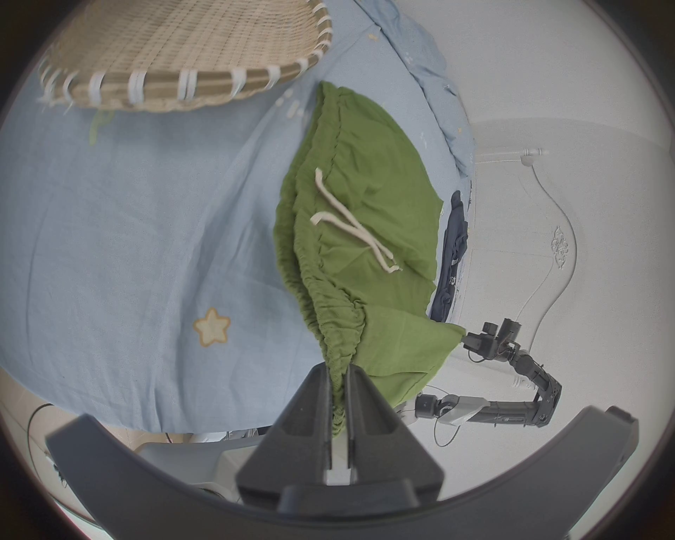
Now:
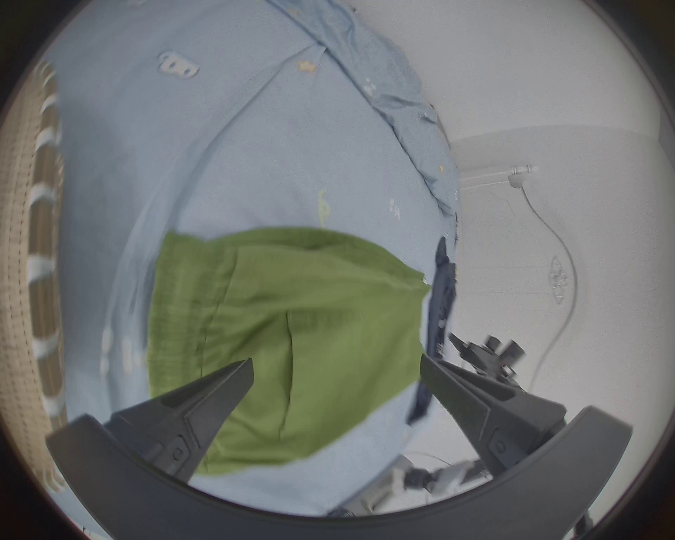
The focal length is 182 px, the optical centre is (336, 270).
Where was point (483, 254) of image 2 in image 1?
[492, 218]
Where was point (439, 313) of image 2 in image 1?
[452, 251]
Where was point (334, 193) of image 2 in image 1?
[390, 108]
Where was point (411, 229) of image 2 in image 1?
[434, 162]
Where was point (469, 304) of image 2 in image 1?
[477, 260]
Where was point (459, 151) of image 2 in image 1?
[478, 131]
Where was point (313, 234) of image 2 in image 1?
[384, 115]
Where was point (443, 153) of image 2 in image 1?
[461, 120]
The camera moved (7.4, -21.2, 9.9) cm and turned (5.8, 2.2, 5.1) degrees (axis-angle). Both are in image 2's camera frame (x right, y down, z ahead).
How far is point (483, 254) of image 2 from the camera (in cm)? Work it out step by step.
Same point in image 1: (492, 218)
Lens distortion: too large to triangulate
Depth by eye ~ 82.3 cm
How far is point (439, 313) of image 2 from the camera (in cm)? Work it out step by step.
Same point in image 1: (452, 251)
Lens distortion: too large to triangulate
Depth by eye ~ 60.7 cm
